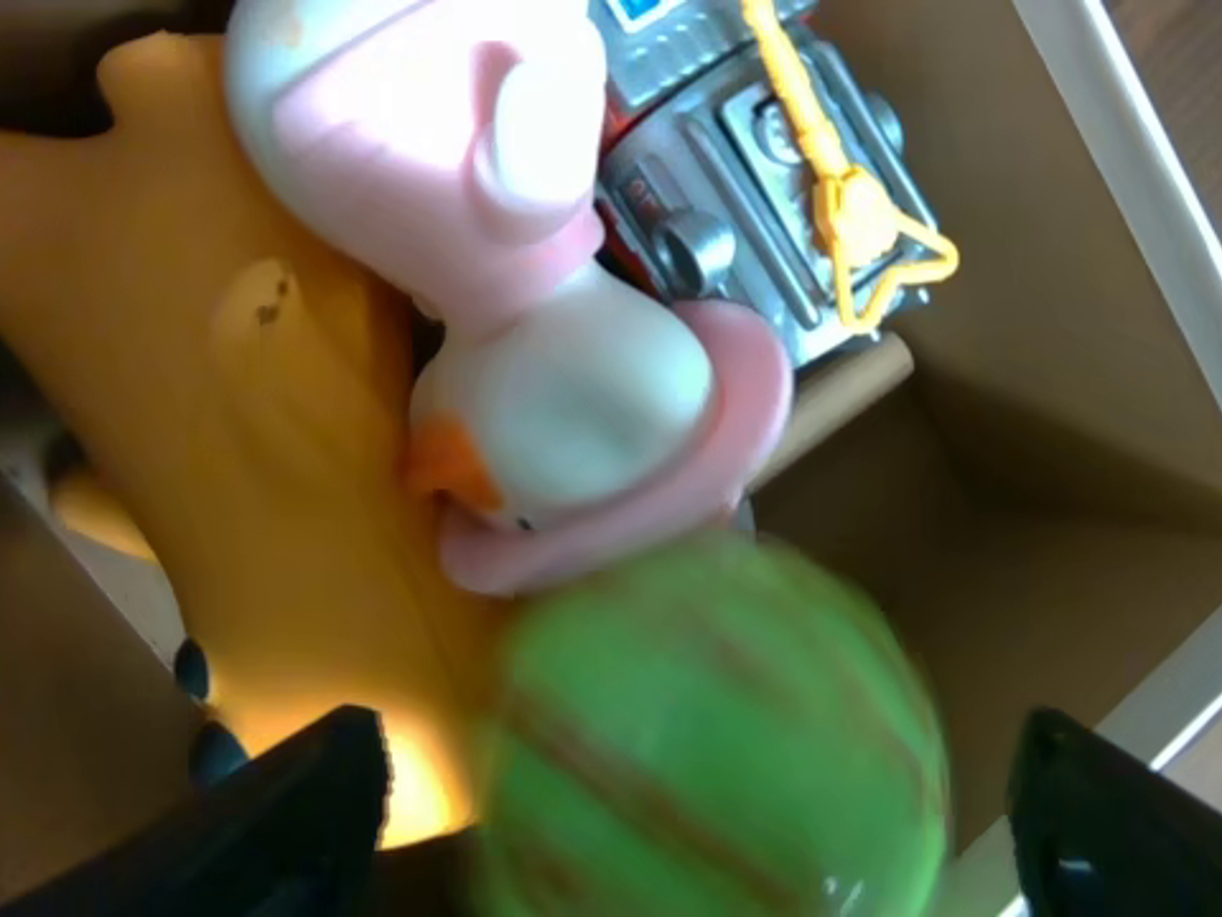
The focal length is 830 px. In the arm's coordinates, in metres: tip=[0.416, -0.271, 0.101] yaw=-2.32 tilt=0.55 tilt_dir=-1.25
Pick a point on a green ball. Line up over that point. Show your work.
Green ball: at (719, 778)
Where the gripper would land: (645, 716)
Offset right in the image: about 0.010 m
Offset up in the image: about -0.007 m
Image right, in the arm's axes = (cos(yaw), sin(yaw)) = (cos(-2.32), sin(-2.32)) = (-0.681, -0.732)
Image up, in the arm's axes = (-sin(yaw), cos(yaw)) = (0.732, -0.681)
Move = offset right * image right + offset up * image up = 0.010 * (-0.681, -0.732) + (-0.007) * (0.732, -0.681) = (-0.012, -0.003) m
Goal = tip + move = (0.416, -0.271) + (-0.012, -0.003) = (0.404, -0.274) m
Length of the move = sqrt((-0.012)^2 + (-0.003)^2) = 0.012 m
Already lined up (within 0.02 m)? 0.012 < 0.02, so yes
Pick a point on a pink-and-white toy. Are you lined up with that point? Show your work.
Pink-and-white toy: at (602, 398)
Where the gripper would land: (645, 716)
Offset right in the image: about -0.003 m
Offset up in the image: about 0.043 m
Image right, in the arm's axes = (cos(yaw), sin(yaw)) = (cos(-2.32), sin(-2.32)) = (-0.681, -0.732)
Image up, in the arm's axes = (-sin(yaw), cos(yaw)) = (0.732, -0.681)
Move = offset right * image right + offset up * image up = -0.003 * (-0.681, -0.732) + 0.043 * (0.732, -0.681) = (0.034, -0.027) m
Goal = tip + move = (0.416, -0.271) + (0.034, -0.027) = (0.450, -0.298) m
Length of the move = sqrt(0.034^2 + (-0.027)^2) = 0.043 m
Lined up (within 0.02 m)? 0.043 >= 0.02, so no
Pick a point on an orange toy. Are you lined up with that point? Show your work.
Orange toy: at (204, 334)
Where the gripper would land: (645, 716)
Offset right in the image: about -0.059 m
Offset up in the image: about 0.052 m
Image right, in the arm's axes = (cos(yaw), sin(yaw)) = (cos(-2.32), sin(-2.32)) = (-0.681, -0.732)
Image up, in the arm's axes = (-sin(yaw), cos(yaw)) = (0.732, -0.681)
Move = offset right * image right + offset up * image up = -0.059 * (-0.681, -0.732) + 0.052 * (0.732, -0.681) = (0.078, 0.008) m
Goal = tip + move = (0.416, -0.271) + (0.078, 0.008) = (0.494, -0.263) m
Length of the move = sqrt(0.078^2 + 0.008^2) = 0.078 m
Lined up (within 0.02 m)? 0.078 >= 0.02, so no
